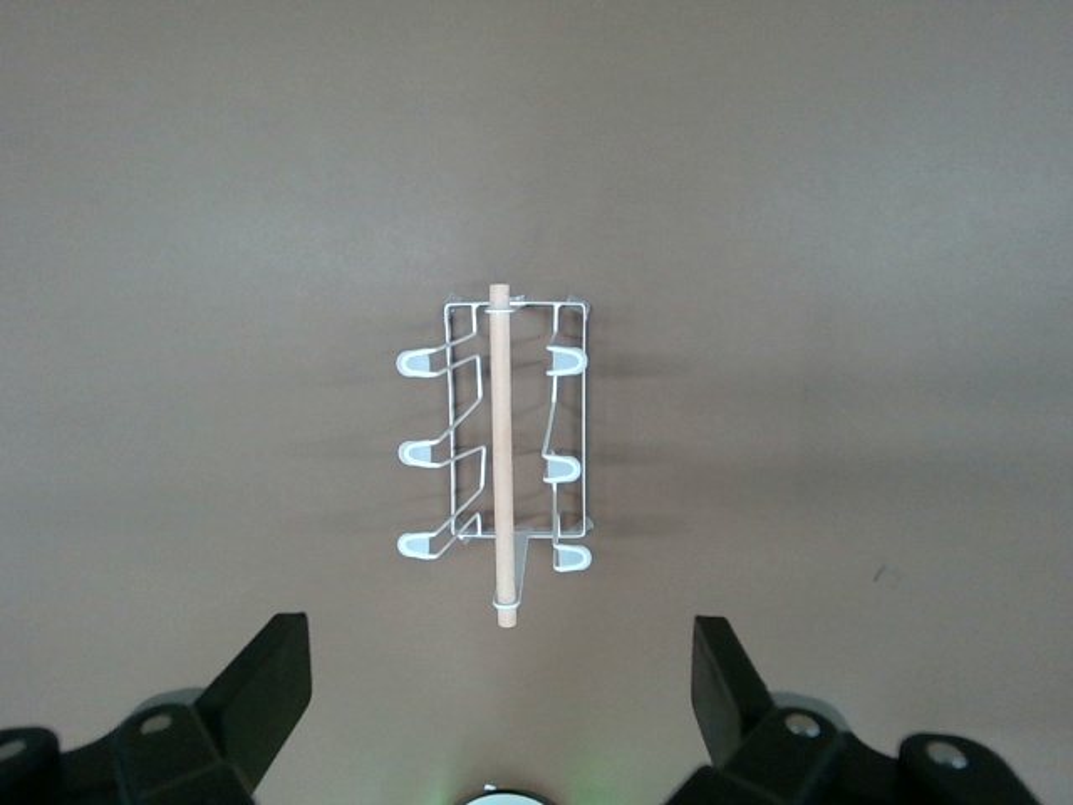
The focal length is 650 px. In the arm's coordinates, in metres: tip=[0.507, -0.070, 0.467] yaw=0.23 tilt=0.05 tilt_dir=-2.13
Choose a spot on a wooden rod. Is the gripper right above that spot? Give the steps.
Wooden rod: pixel (500, 292)
Spot straight below the gripper: (549, 413)
Gap right in the picture ~ -0.028 m
Gap up in the picture ~ 0.106 m
Picture right, in the arm's axes = (cos(yaw), sin(yaw)) = (cos(0.23), sin(0.23)) = (0.974, 0.228)
Picture up, in the arm's axes = (-sin(yaw), cos(yaw)) = (-0.228, 0.974)
Move = gap right * picture right + gap up * picture up = -0.028 * (0.974, 0.228) + 0.106 * (-0.228, 0.974) = (-0.051, 0.097) m
Target = tip + move = (0.507, -0.070) + (-0.051, 0.097) = (0.456, 0.027) m
Length of the move = sqrt((-0.051)**2 + 0.097**2) = 0.110 m
Lined up (within 0.02 m)? 0.110 >= 0.02, so no
